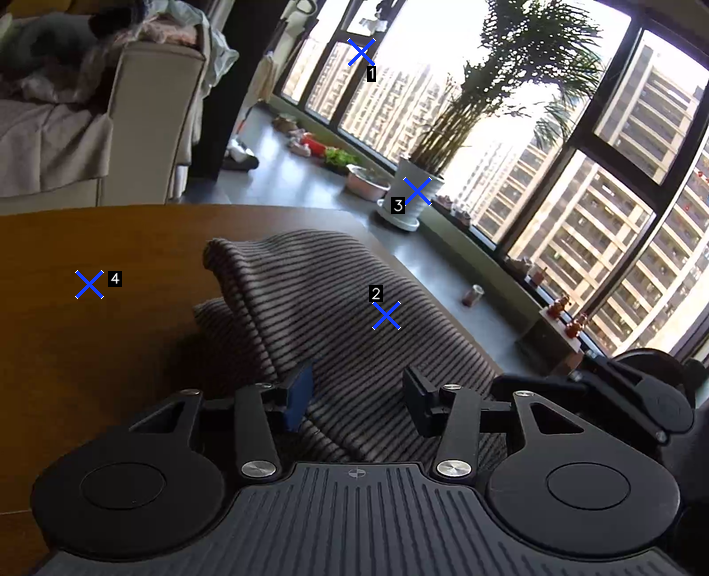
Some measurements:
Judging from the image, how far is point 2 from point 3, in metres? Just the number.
1.90

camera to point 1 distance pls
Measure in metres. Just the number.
2.54

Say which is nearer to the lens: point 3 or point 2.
point 2

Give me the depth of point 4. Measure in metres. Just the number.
0.18

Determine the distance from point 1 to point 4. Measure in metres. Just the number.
3.29

